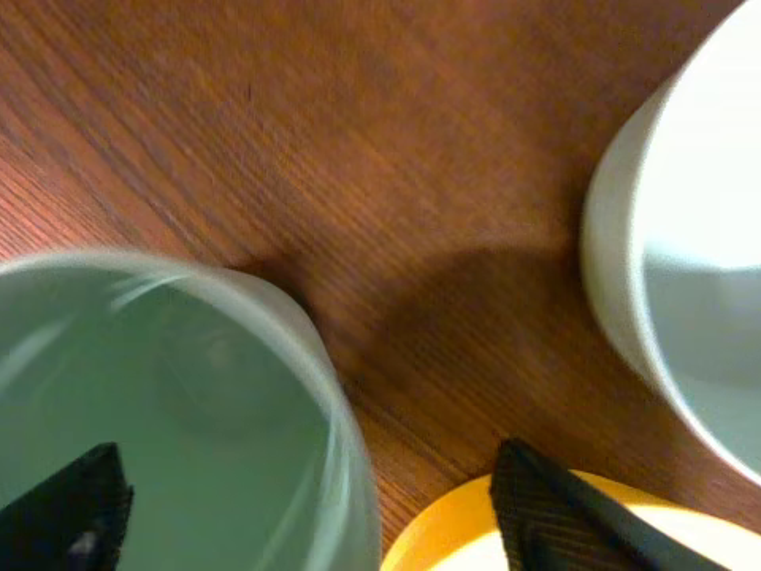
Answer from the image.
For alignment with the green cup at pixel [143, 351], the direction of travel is left.
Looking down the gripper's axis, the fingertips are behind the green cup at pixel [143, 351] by 5.3 centimetres.
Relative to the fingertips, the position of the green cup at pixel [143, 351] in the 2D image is higher.
